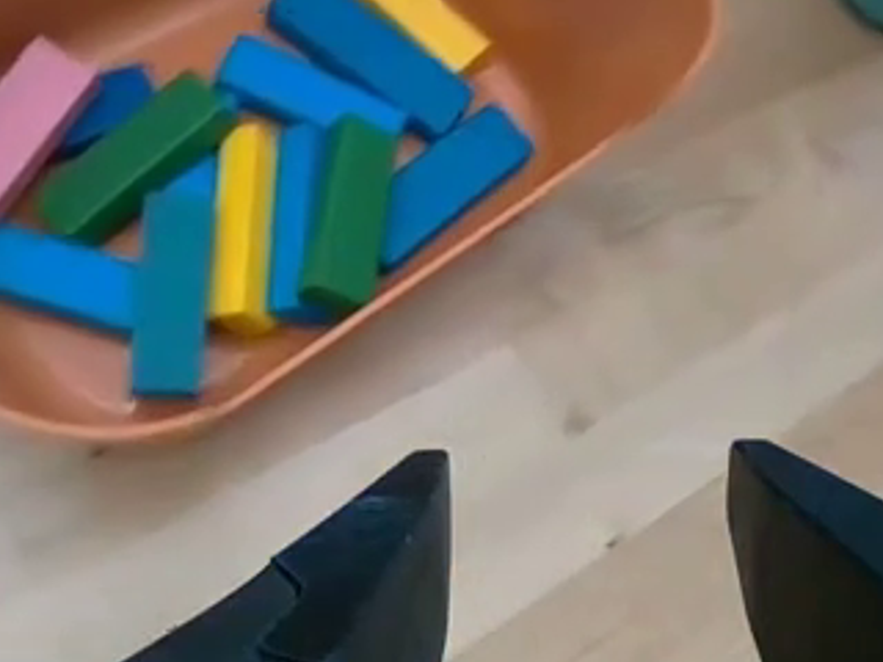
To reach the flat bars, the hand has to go left.
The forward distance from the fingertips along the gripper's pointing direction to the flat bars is nine inches.
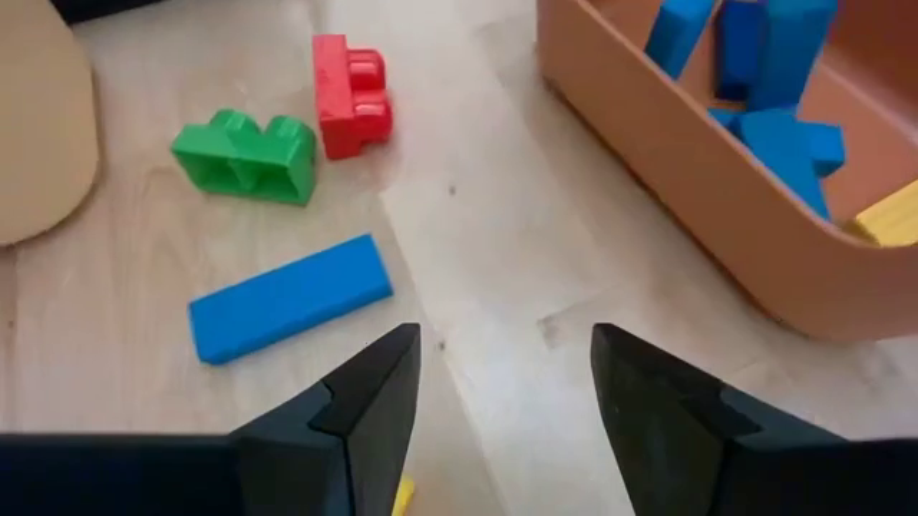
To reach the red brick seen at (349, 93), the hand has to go left.
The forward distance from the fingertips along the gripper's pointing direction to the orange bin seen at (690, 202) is five inches.
